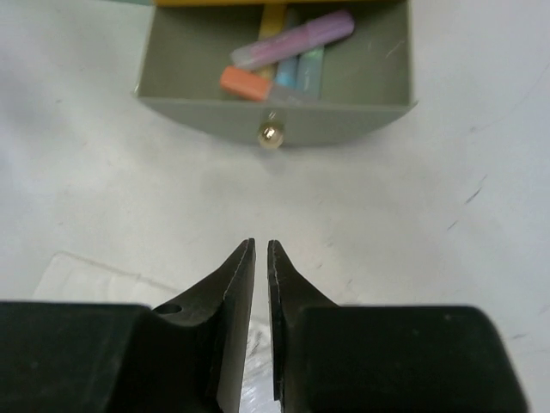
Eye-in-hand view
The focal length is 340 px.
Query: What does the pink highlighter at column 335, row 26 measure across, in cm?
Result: 2.2 cm
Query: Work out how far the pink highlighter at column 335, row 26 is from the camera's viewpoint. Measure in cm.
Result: 30.8 cm
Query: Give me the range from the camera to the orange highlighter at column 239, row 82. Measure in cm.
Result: 29.2 cm
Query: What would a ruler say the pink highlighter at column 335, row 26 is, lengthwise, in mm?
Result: 116 mm
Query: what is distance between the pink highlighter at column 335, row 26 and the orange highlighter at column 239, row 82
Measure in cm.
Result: 10.6 cm
